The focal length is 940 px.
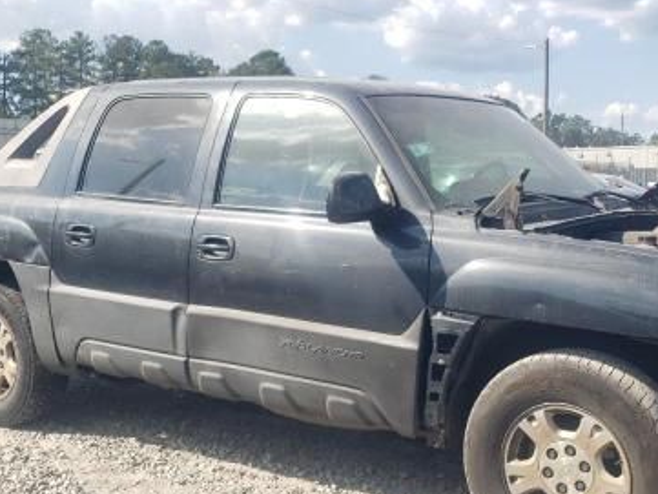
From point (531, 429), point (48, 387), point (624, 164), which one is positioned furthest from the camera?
point (624, 164)

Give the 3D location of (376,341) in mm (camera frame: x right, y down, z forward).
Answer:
(192, 382, 3763)

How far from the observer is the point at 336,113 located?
13.8 feet

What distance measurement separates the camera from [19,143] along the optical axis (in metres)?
5.51

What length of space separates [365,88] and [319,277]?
98cm

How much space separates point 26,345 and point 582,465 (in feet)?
10.2

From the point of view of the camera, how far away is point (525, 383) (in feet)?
11.1

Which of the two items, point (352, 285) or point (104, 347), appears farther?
point (104, 347)

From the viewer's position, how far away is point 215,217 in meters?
4.32

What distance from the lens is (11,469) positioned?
462cm

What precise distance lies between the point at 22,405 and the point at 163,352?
1171 mm

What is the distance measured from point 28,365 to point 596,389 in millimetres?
3170

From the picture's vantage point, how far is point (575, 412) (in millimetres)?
3317

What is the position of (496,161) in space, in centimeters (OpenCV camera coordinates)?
(79, -40, 437)

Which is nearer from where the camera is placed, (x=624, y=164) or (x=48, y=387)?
(x=48, y=387)

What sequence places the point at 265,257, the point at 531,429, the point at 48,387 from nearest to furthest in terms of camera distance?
the point at 531,429
the point at 265,257
the point at 48,387

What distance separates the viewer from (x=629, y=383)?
3.20 meters

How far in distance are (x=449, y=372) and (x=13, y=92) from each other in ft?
260

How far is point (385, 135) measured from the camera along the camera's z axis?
4.03 m

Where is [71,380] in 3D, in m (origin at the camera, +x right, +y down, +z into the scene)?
(-1.65, 0.86, 6.17)

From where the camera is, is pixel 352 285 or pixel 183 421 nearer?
pixel 352 285

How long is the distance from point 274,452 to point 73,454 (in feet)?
3.32

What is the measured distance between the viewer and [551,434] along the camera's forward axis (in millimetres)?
3380
